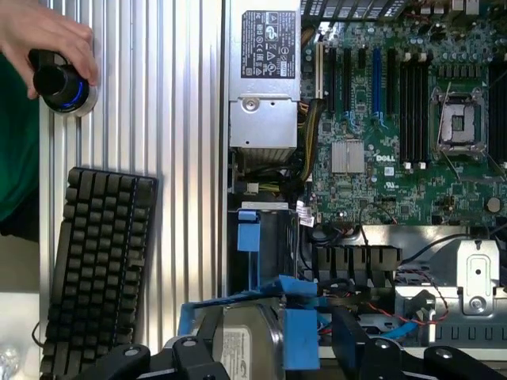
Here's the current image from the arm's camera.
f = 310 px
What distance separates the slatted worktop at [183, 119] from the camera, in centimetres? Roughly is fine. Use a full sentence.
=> The slatted worktop at [183, 119] has a depth from the camera of 45 centimetres.
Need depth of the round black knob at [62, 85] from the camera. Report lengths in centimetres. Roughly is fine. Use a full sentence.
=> The round black knob at [62, 85] has a depth from the camera of 39 centimetres.
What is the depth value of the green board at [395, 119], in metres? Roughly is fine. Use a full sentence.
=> The z-distance from the camera to the green board at [395, 119] is 0.42 metres.
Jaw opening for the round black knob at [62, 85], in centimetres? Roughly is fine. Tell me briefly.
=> The round black knob at [62, 85] measures 6 centimetres across.
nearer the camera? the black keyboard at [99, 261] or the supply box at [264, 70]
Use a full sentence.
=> Looking at the black keyboard at [99, 261] and the supply box at [264, 70], what sits nearer the lens is the supply box.
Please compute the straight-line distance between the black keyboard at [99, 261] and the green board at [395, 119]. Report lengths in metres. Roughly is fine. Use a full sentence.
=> The direct distance between the black keyboard at [99, 261] and the green board at [395, 119] works out to 0.45 metres.
